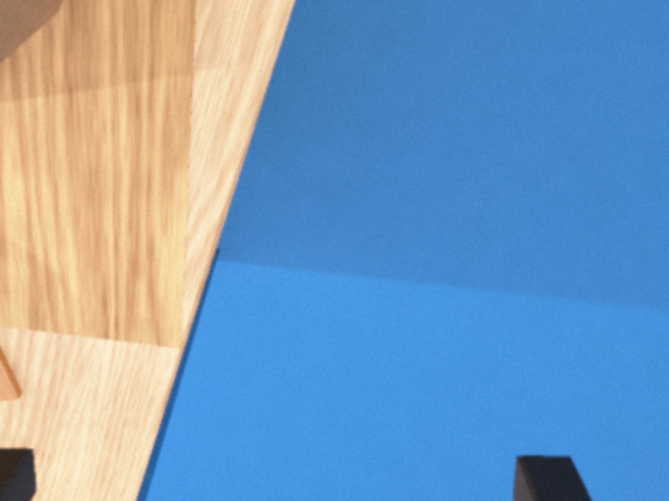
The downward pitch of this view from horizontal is 56°.
